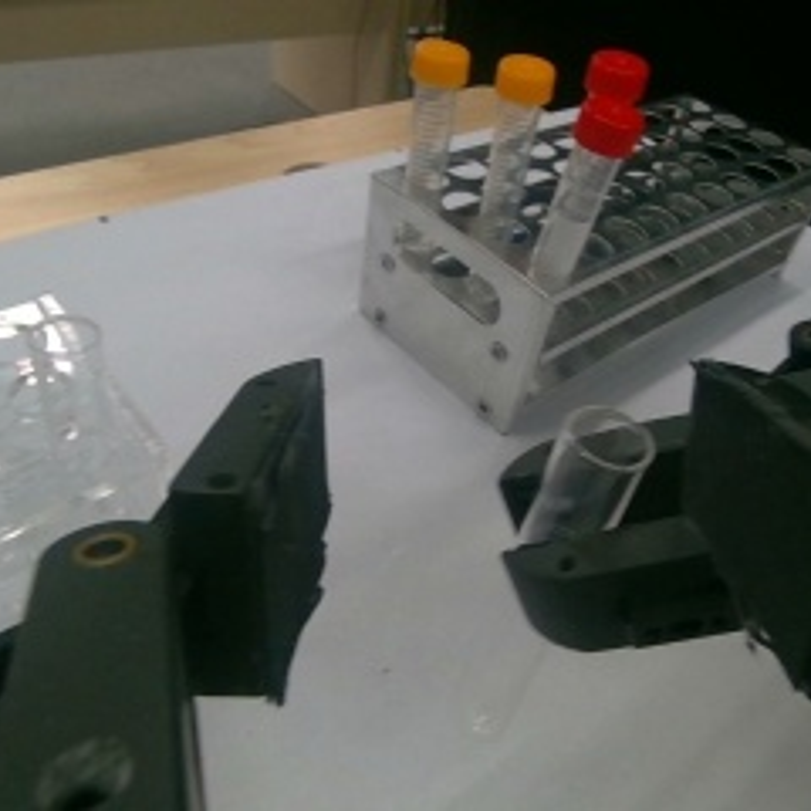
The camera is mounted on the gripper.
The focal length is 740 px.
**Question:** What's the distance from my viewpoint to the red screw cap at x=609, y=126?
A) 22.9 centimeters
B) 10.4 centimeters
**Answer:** A

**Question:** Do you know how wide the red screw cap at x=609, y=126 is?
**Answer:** 2.0 centimeters

